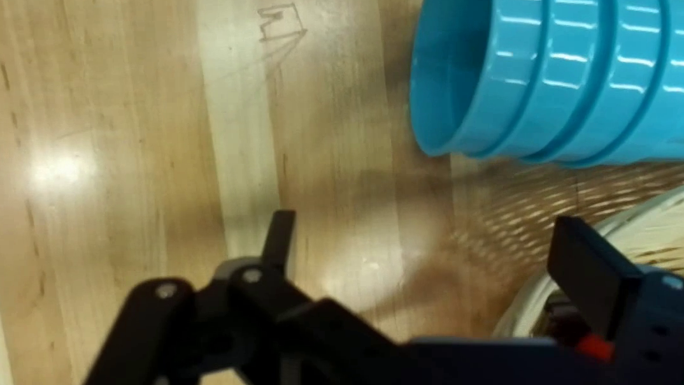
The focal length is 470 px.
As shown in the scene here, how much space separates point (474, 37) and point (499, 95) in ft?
0.177

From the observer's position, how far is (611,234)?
0.190m

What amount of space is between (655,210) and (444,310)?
0.324ft

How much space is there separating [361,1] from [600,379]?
6.74 inches

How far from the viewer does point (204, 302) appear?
0.361 feet

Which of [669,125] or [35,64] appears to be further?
[35,64]

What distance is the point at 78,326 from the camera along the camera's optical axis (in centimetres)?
22.0

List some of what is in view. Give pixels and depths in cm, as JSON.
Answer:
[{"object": "table", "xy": [124, 108], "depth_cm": 20.4}]

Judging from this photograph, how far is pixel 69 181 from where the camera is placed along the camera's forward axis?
209mm

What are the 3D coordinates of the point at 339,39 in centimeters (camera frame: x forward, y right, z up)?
(20.3, -0.1, 6.7)

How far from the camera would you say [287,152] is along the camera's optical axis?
0.210 meters

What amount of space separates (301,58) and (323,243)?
0.277 ft

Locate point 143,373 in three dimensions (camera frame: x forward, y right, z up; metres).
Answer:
(0.082, -0.034, -0.031)

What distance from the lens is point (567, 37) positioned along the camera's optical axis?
5.22 inches

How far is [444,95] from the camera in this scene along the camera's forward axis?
0.628 feet

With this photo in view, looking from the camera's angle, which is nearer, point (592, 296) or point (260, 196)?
point (592, 296)

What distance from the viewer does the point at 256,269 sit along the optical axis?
0.115 meters

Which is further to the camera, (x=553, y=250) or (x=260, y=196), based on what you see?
(x=260, y=196)
